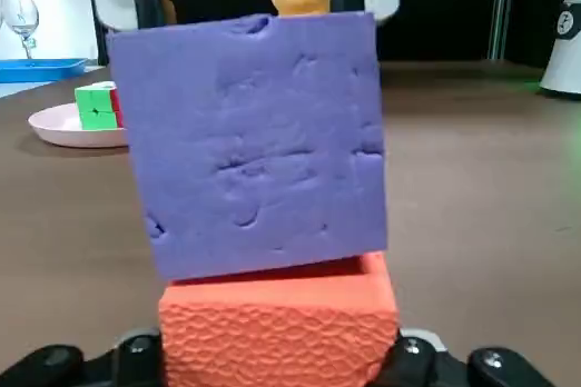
If every pixel's x is replaced by image width minus x, does the purple block at column 252, row 112 then sit to the left or right of the small multi-coloured cube at column 96, row 100?
Answer:
left
Would a gripper starting at the right edge of the image have less or more risk of hitting the small multi-coloured cube at column 96, row 100 than one at the left edge?
Answer:
less
